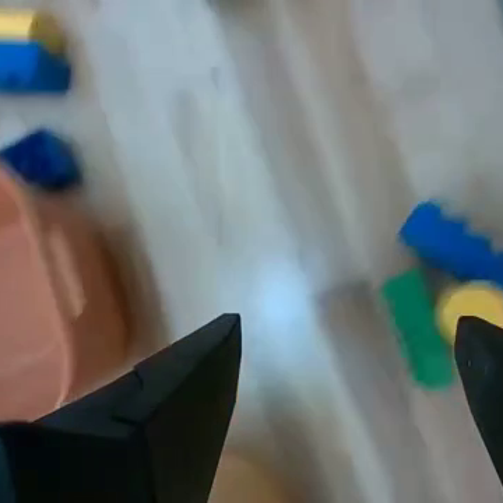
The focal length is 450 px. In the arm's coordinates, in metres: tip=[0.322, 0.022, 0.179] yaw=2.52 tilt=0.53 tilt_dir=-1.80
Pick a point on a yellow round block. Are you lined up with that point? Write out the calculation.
Yellow round block: pixel (475, 299)
Going straight down, the gripper lands at: (390, 324)
Gap right in the picture ≈ 0.043 m
Gap up in the picture ≈ 0.012 m
Picture right, in the arm's axes = (cos(yaw), sin(yaw)) = (cos(2.52), sin(2.52)) = (-0.813, 0.582)
Picture up, in the arm's axes = (-sin(yaw), cos(yaw)) = (-0.582, -0.813)
Move = gap right × picture right + gap up × picture up = 0.043 × (-0.813, 0.582) + 0.012 × (-0.582, -0.813) = (-0.042, 0.015) m
New position = tip + move = (0.322, 0.022) + (-0.042, 0.015) = (0.280, 0.037) m
Length of the move = √((-0.042)² + 0.015²) = 0.045 m
Lined up (within 0.02 m)? 0.045 ≥ 0.02, so no
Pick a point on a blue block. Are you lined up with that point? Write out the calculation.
Blue block: pixel (456, 250)
Going straight down, the gripper lands at: (390, 324)
Gap right in the picture ≈ 0.036 m
Gap up in the picture ≈ 0.038 m
Picture right, in the arm's axes = (cos(yaw), sin(yaw)) = (cos(2.52), sin(2.52)) = (-0.813, 0.582)
Picture up, in the arm's axes = (-sin(yaw), cos(yaw)) = (-0.582, -0.813)
Move = gap right × picture right + gap up × picture up = 0.036 × (-0.813, 0.582) + 0.038 × (-0.582, -0.813) = (-0.051, -0.010) m
New position = tip + move = (0.322, 0.022) + (-0.051, -0.010) = (0.271, 0.012) m
Length of the move = √((-0.051)² + (-0.010)²) = 0.052 m
Lined up (within 0.02 m)? 0.052 ≥ 0.02, so no
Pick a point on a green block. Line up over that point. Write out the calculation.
Green block: pixel (410, 306)
Going straight down, the gripper lands at: (390, 324)
Gap right in the picture ≈ 0.012 m
Gap up in the picture ≈ 0.010 m
Picture right, in the arm's axes = (cos(yaw), sin(yaw)) = (cos(2.52), sin(2.52)) = (-0.813, 0.582)
Picture up, in the arm's axes = (-sin(yaw), cos(yaw)) = (-0.582, -0.813)
Move = gap right × picture right + gap up × picture up = 0.012 × (-0.813, 0.582) + 0.010 × (-0.582, -0.813) = (-0.016, -0.001) m
New position = tip + move = (0.322, 0.022) + (-0.016, -0.001) = (0.306, 0.021) m
Length of the move = √((-0.016)² + (-0.001)²) = 0.016 m
Lined up to begin with (within 0.02 m)? 0.016 < 0.02, so yes
